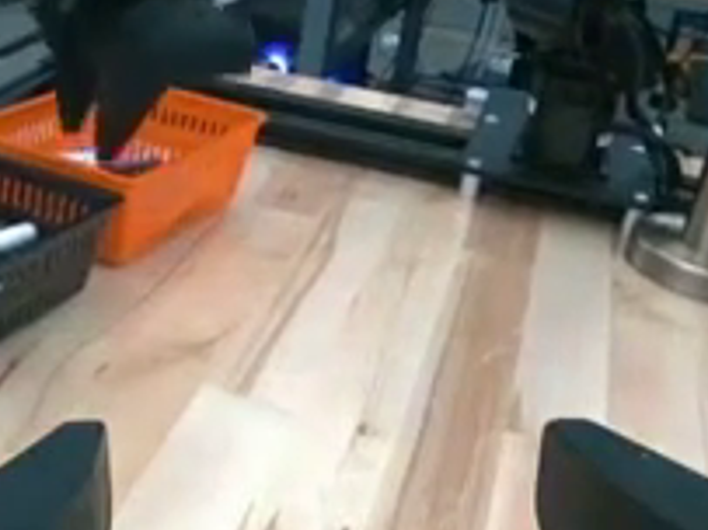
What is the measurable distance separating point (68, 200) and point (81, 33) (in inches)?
3.23

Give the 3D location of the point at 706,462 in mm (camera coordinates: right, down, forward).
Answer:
(153, 87, 515)

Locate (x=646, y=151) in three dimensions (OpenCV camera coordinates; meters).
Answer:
(0.191, -0.075, 0.775)

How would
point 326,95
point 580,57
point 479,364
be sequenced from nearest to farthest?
point 479,364, point 580,57, point 326,95

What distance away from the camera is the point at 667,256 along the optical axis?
0.692m

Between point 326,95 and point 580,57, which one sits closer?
point 580,57

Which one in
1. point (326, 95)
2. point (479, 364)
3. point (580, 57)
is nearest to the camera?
point (479, 364)

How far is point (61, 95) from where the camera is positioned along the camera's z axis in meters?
0.564

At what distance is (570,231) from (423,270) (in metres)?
0.138

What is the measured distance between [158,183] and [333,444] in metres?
0.186

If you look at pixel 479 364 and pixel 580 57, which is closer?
pixel 479 364

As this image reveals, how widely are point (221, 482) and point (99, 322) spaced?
0.135 m

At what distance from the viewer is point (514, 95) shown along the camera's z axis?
0.891 m

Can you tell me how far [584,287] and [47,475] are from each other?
0.598 m

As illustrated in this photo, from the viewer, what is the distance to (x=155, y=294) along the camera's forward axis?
57.0 cm

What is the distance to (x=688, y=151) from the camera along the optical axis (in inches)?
30.34

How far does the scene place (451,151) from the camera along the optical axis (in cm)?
80.9

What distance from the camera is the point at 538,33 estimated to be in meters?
0.721

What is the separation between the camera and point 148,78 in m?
0.533

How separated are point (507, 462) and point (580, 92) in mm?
331

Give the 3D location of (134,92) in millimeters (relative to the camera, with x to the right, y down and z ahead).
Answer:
(-108, -84, 542)

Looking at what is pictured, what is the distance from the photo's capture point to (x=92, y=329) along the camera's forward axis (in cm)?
52.9
